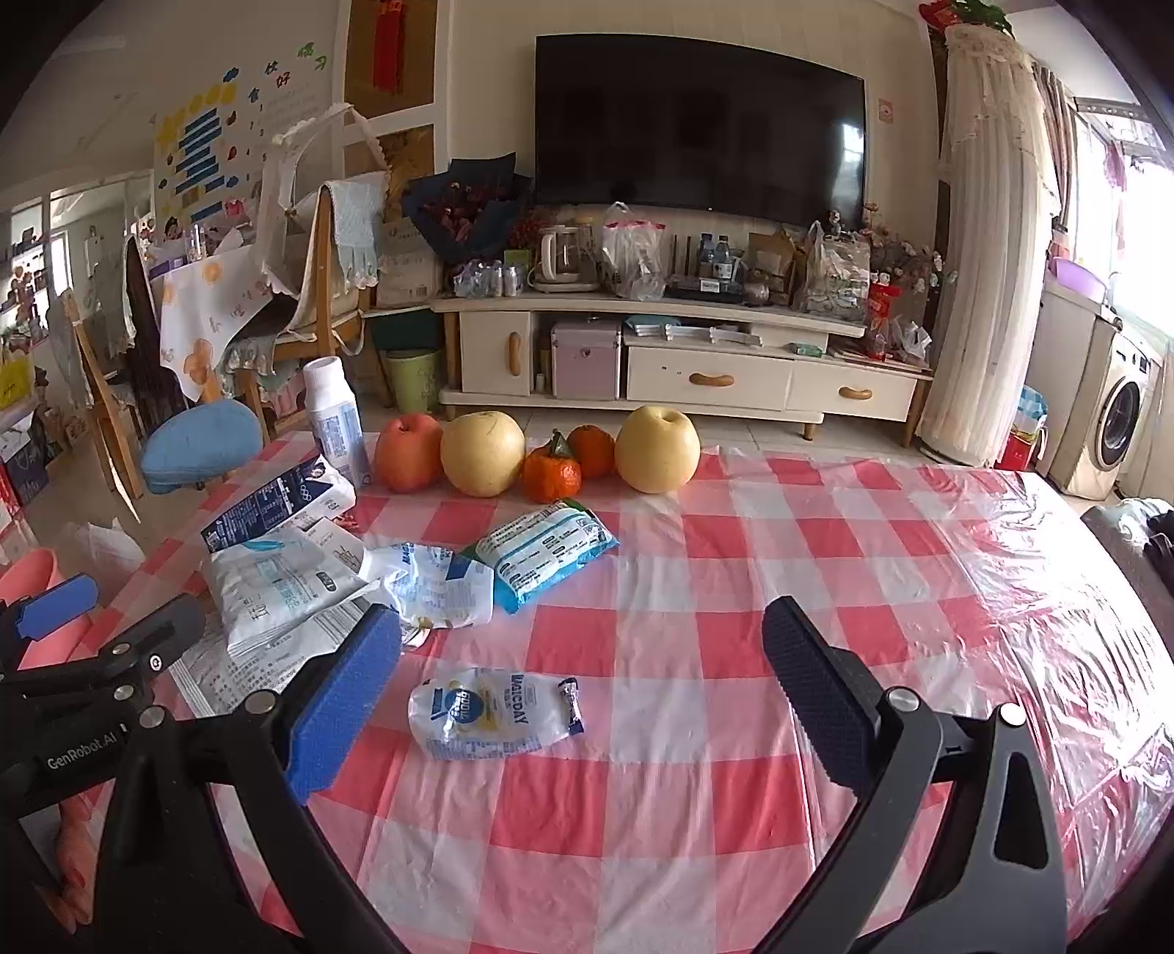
In m, what is the displacement from the camera's optical center to the wipes pack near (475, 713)? Use the axes x right, y down, z forward.
Answer: (-0.058, 0.129, 0.219)
